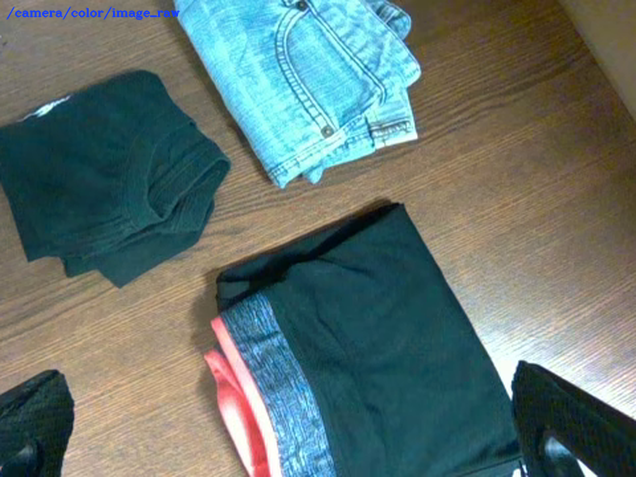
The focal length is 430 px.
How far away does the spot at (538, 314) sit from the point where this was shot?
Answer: 0.384m.
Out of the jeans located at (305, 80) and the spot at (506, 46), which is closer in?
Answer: The jeans located at (305, 80).
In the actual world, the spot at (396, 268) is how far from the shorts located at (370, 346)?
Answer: 0.066m.
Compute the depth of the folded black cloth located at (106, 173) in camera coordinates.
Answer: 0.321m.
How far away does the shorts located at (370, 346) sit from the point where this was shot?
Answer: 0.339m.
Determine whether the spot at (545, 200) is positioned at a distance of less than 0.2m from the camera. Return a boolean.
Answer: False
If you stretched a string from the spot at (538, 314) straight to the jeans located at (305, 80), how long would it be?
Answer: 0.278m.
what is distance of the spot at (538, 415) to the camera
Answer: 0.086m.
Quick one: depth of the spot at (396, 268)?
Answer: 0.357m.
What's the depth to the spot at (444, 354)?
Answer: 0.349m.
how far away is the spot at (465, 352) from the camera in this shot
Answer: 0.353m.
